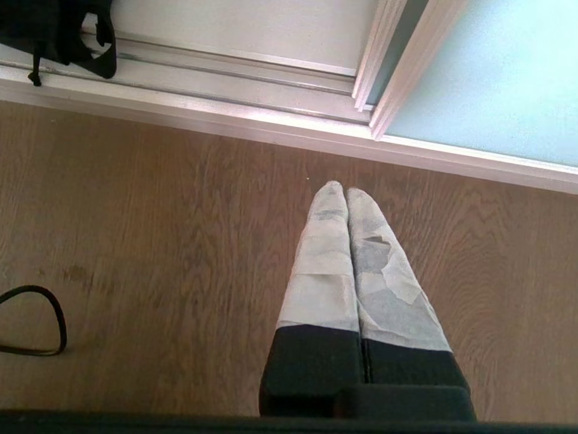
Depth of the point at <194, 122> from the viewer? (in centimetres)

It's roughly 56.2 cm from the lens.

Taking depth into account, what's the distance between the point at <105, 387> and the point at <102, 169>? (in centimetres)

Looks like 30.7 cm.

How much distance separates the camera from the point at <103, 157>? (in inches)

Roughly 22.7 in from the viewpoint.

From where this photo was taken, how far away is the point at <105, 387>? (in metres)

Estimated at 0.536 m.

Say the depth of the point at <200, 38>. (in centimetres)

Maybe 53.3 cm.

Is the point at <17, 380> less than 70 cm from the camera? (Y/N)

Y

